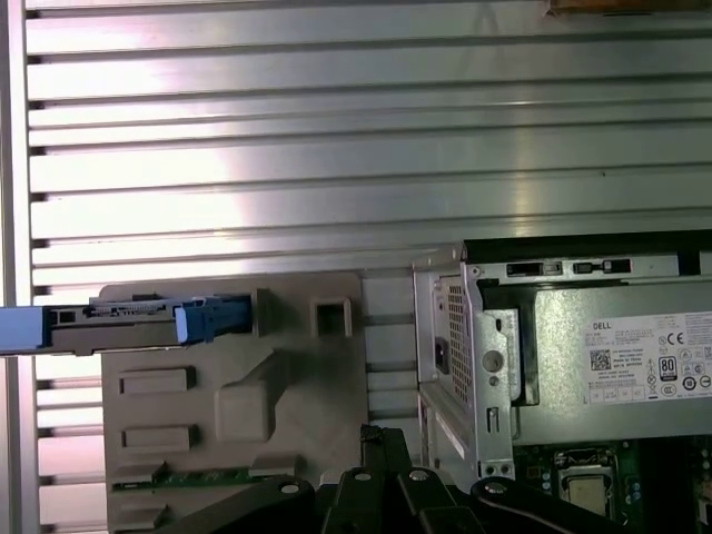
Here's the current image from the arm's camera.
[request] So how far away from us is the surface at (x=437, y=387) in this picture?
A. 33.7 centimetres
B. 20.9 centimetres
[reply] A.
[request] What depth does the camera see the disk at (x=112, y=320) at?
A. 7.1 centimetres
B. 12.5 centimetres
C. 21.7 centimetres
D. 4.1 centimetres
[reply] C.
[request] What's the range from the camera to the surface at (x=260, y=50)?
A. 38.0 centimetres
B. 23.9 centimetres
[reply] A.
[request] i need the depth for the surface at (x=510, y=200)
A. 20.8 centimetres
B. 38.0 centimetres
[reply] B.
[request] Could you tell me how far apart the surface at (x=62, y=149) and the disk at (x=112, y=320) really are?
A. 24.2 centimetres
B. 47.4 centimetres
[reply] A.
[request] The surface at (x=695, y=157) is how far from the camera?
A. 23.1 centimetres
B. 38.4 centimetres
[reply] B.
